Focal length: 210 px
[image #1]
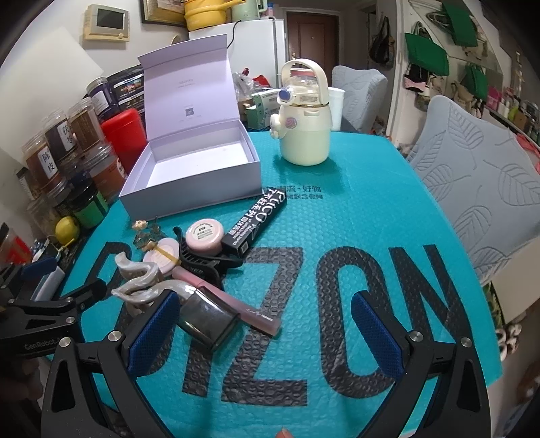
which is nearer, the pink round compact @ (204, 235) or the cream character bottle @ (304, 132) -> The pink round compact.
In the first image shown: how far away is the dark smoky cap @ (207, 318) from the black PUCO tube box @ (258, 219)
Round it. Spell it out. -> Thirteen centimetres.
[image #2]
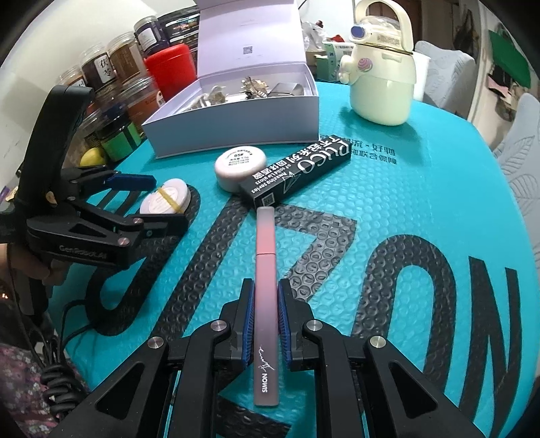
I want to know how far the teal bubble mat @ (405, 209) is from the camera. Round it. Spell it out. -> Fifteen centimetres.
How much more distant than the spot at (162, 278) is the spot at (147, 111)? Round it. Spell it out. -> Fourteen centimetres.
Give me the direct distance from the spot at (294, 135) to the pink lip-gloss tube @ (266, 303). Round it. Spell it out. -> Eighteen centimetres.
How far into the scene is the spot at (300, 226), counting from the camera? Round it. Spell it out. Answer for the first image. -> Twenty-six centimetres.
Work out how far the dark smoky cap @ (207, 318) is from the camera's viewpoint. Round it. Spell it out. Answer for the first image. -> Fifteen centimetres.
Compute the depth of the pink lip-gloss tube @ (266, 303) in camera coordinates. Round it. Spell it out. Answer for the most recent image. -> Eleven centimetres.
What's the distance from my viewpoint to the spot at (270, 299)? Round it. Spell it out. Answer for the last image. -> Eleven centimetres.
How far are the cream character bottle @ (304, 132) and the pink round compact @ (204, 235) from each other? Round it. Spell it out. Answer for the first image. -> Twenty-three centimetres.
